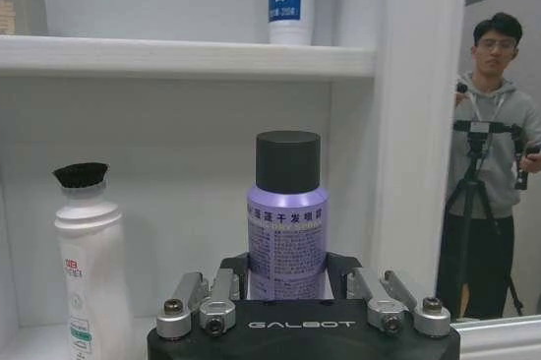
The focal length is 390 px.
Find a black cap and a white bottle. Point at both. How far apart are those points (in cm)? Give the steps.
Black cap: at (87, 174), depth ≈ 24.0 cm
White bottle: at (89, 225), depth ≈ 23.6 cm
Difference in the image plane ≈ 3.2 cm
Depth difference = 24.0 - 23.6 = 0.4 cm
Distance = √(difference in the image plane² + depth difference²) = √(3.2² + 0.4²) = 3.2 cm
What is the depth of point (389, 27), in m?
0.21
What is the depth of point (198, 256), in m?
0.34
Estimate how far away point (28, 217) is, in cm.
30.3
